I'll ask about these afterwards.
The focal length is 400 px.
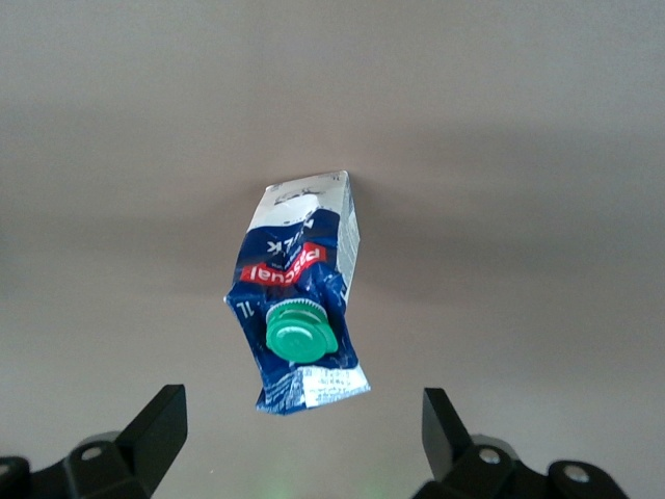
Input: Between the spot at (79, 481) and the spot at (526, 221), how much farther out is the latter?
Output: 27.6 cm, approximately.
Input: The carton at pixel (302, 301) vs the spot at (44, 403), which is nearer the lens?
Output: The carton at pixel (302, 301) sits closer.
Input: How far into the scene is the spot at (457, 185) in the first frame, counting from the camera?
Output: Its depth is about 35.8 cm.
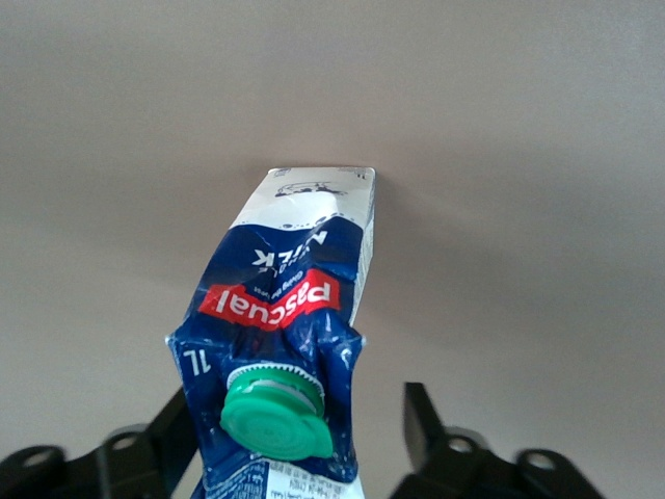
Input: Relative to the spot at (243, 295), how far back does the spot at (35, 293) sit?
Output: Depth difference is 20.6 cm.
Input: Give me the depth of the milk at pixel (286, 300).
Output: Roughly 14.3 cm from the viewpoint.
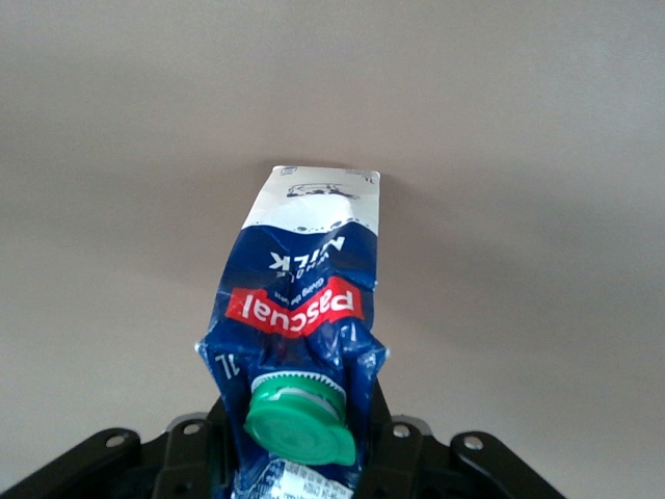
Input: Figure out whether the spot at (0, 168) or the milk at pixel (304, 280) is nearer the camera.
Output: That would be the milk at pixel (304, 280).
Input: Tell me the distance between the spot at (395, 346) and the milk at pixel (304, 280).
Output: roughly 24.8 cm
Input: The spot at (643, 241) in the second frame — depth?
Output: Roughly 28.6 cm from the viewpoint.
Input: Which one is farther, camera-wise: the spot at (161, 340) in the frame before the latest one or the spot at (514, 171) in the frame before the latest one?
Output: The spot at (161, 340) in the frame before the latest one lies farther out.
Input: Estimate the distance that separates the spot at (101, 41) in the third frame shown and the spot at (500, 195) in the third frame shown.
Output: roughly 31.2 cm
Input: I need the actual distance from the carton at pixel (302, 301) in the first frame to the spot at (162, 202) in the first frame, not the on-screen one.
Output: The distance is about 23.5 cm.
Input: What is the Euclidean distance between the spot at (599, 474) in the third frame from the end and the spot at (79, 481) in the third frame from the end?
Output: roughly 12.5 cm
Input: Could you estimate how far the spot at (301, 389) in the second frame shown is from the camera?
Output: The depth is 11.7 cm.
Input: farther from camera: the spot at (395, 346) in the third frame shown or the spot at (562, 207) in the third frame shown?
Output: The farther one is the spot at (395, 346) in the third frame shown.
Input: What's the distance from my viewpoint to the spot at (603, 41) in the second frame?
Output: The spot at (603, 41) in the second frame sits about 23.3 cm away.
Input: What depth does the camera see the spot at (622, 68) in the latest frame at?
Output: About 26.5 cm from the camera.
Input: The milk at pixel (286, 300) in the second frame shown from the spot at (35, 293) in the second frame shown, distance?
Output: It comes to 32.2 cm.
